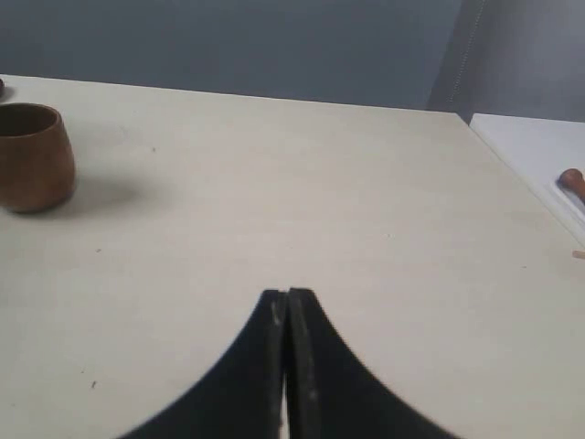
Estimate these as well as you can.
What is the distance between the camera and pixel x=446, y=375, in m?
0.311
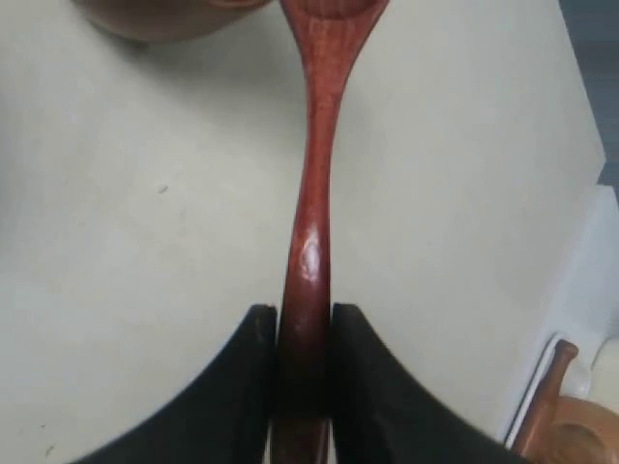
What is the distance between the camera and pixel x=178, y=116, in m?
0.221
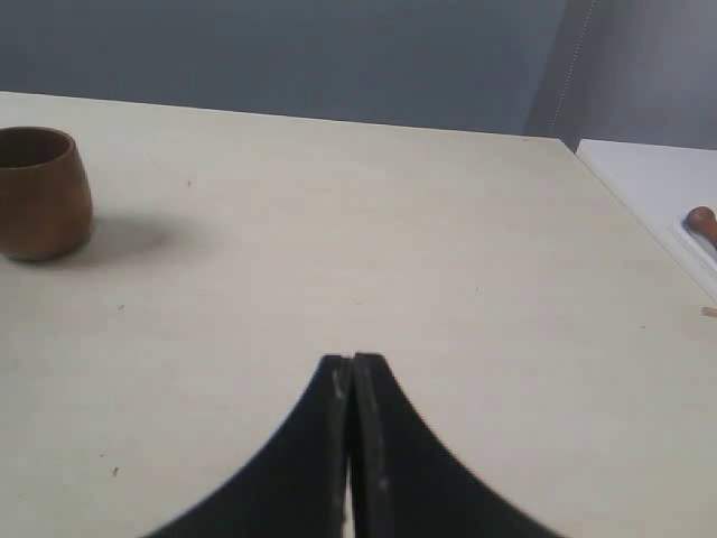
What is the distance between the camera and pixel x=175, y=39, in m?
0.826
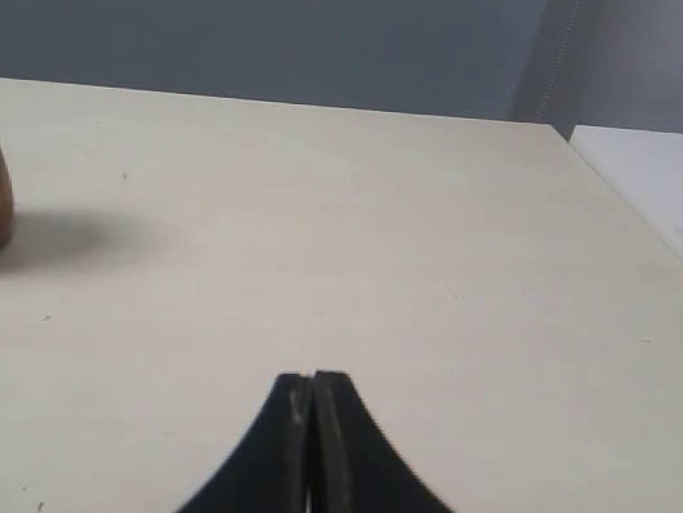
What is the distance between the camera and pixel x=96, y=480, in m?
0.287
